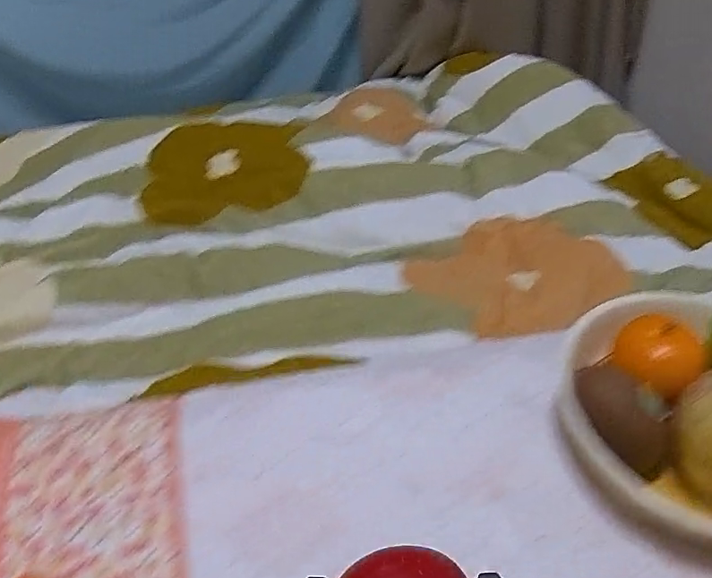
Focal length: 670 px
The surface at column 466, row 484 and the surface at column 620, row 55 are 1388 millimeters apart.
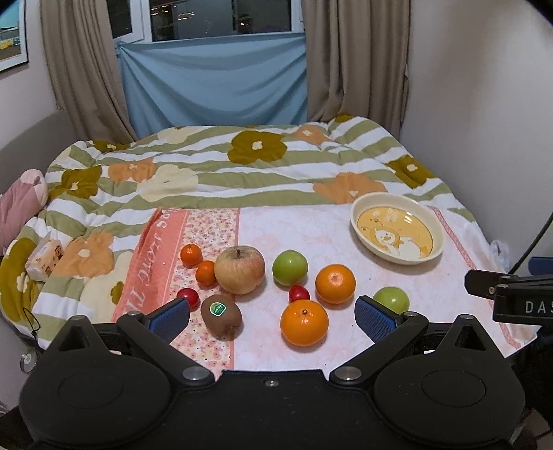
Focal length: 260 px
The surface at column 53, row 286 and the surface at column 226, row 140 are 940 millimeters apart.
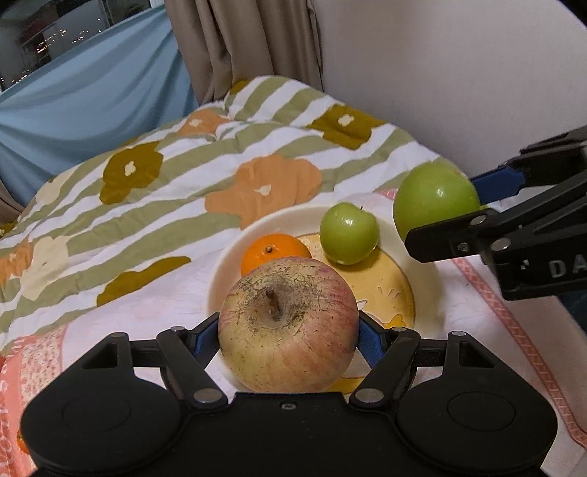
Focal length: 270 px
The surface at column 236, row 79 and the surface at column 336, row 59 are 469 millimeters apart.
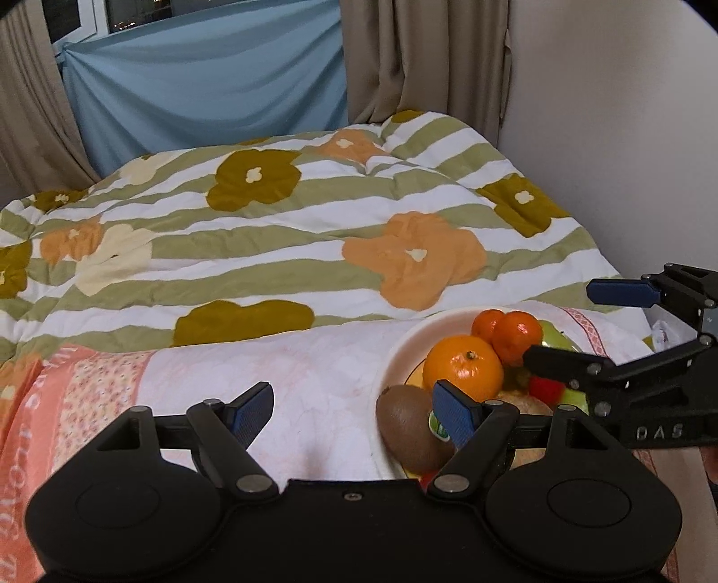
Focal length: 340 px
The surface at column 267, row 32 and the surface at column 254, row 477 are 1396 millimeters apart.
